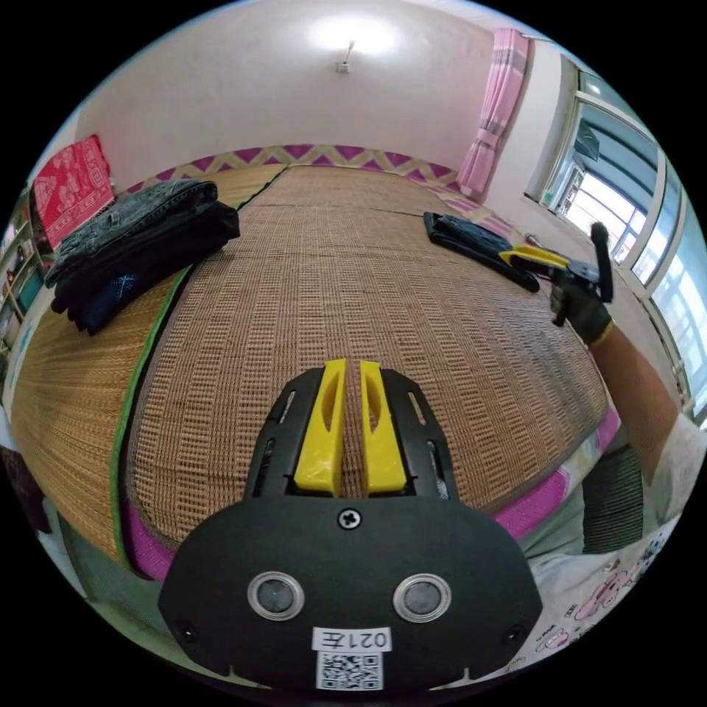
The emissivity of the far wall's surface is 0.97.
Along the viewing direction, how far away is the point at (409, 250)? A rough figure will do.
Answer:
47 cm
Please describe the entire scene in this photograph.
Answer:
A fisheye view shows a room with pale walls, in which a large surface is covered with woven mats and holds a stack of dark folded garments on the left and a smaller dark folded item on the right. A black gripper with yellow fingers occupies the foreground, while a person's gloved hand holds a similar yellow-tipped device at the right. A pink curtain and windows are visible on the right side, and a lit lamp is mounted on the far wall.
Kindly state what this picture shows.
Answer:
The picture shows a black gripper with yellow fingers above a surface covered in woven mats, with dark folded clothing on it and a second gripper held by a person at the right.
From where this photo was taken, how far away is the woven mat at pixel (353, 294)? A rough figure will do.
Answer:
34 cm
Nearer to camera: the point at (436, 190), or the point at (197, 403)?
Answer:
the point at (197, 403)
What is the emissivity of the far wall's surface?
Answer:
The emissivity of the far wall's surface is 0.97.
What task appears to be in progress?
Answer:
Dark garments appear to be being folded and stacked with hand-held grippers.
